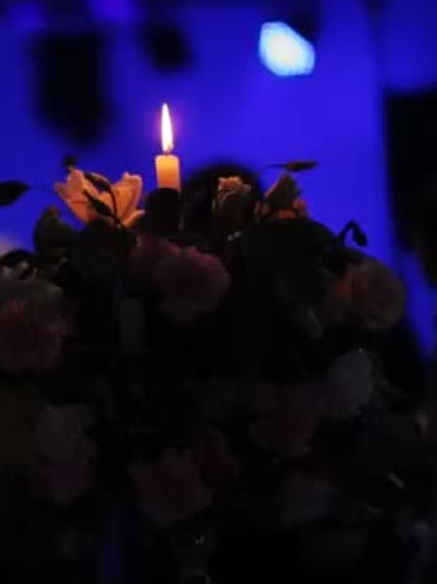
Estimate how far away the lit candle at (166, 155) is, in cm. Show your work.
Endpoints: (167, 103), (167, 188)
Real size ≈ 8.0 cm
Size in pixels = 188 − 103 = 85 px
Focal length ≈ 3540 px
Depth = focal length × real size ÷ size in pixels = 3540 × 8.0 ÷ 85 = 333.2 cm
